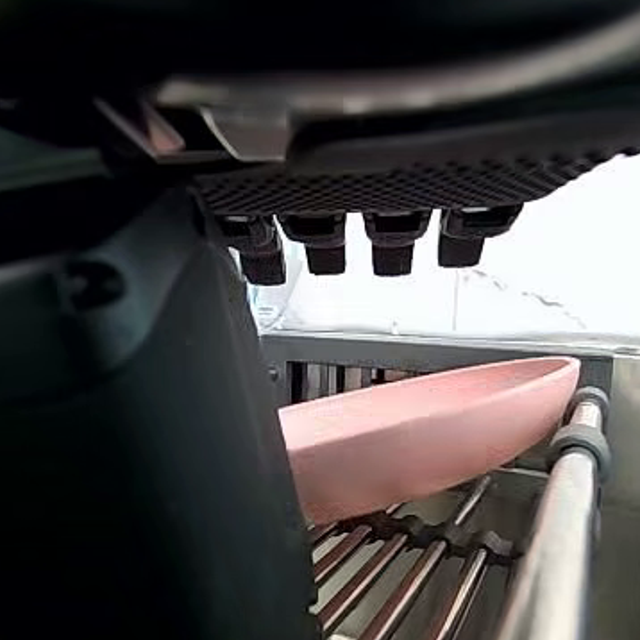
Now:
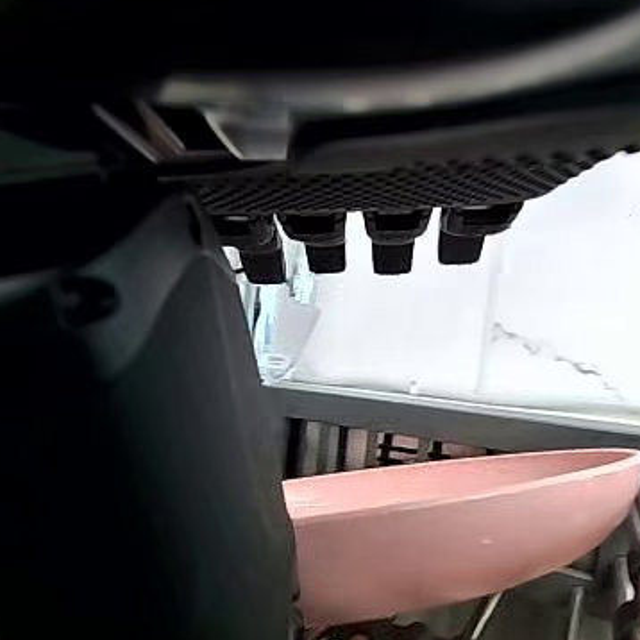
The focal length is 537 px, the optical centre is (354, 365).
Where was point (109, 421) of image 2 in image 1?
on the gripper
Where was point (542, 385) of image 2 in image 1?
[510, 318]
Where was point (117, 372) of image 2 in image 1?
on the gripper
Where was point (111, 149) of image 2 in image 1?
on the gripper
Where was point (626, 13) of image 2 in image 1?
on the gripper
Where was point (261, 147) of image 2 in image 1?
on the gripper
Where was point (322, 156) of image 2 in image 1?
on the gripper
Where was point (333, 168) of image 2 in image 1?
on the gripper
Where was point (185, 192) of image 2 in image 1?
on the gripper
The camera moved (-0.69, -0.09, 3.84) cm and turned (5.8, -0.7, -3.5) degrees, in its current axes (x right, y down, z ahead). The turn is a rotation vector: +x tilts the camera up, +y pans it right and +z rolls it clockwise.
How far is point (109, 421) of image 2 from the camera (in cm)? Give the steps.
Match in image 1: it moves with the camera, so can't triangulate
Depth by eye ≈ 5.0 cm
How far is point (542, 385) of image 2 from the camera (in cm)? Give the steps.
Match in image 1: (510, 318)
Lens distortion: small
Corrected for the turn = (510, 318) rotated by (-5.8, 0.7, 3.5) degrees = (518, 382)
Shift in x = 518 − 542 = -24 px
Pixels from centre = 518 − 354 = 164 px
Depth = (focal length × move right − pixels from centre × move ahead) ÷ shift = (537 × (-0.69) − 164 × 3.84) ÷ (-24) = (-370.53 − 629.76) ÷ (-24) = -1000.29 ÷ (-24) = 41.7 cm
